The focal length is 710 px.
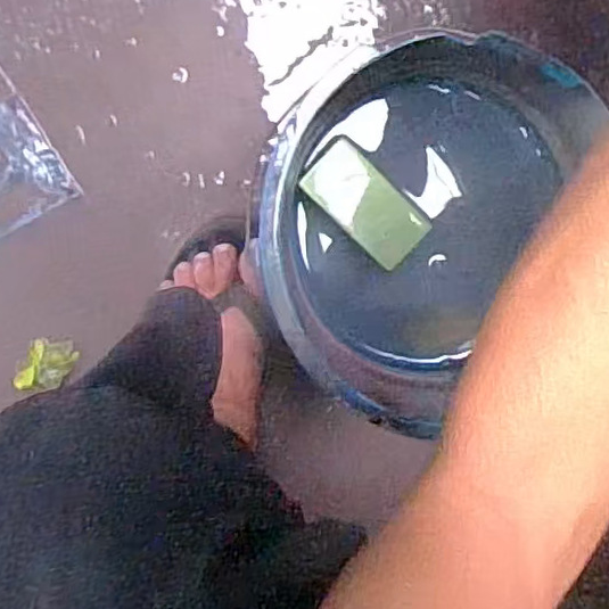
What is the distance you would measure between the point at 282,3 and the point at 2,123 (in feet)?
0.87

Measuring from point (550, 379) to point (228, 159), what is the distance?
46.1 centimetres

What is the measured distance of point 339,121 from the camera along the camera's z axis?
512mm

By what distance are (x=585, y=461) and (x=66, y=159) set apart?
52.8 cm

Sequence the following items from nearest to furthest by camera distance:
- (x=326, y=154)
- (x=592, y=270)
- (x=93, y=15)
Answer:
(x=592, y=270) < (x=326, y=154) < (x=93, y=15)

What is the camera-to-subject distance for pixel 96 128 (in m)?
0.64

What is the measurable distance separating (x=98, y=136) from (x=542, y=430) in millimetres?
509

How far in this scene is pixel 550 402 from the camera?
0.822 ft

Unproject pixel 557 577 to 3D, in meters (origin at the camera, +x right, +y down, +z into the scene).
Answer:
(0.096, 0.103, 0.270)

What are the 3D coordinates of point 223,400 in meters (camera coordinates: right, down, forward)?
(-0.063, 0.075, 0.575)

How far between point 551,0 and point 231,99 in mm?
312

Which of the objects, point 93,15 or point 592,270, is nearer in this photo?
point 592,270

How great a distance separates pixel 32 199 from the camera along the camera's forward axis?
64.7 centimetres

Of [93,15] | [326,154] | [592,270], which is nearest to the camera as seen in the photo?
[592,270]

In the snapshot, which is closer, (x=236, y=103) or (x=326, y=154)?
(x=326, y=154)

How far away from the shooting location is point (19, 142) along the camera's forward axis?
636 mm

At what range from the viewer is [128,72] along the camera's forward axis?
0.63 m

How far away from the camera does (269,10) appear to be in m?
0.62

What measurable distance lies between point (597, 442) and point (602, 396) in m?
0.02

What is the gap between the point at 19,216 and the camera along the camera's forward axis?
2.133 feet

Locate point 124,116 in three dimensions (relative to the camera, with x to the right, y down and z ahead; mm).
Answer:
(-160, -169, 640)

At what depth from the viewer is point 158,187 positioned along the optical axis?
654 mm

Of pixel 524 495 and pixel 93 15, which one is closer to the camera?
pixel 524 495
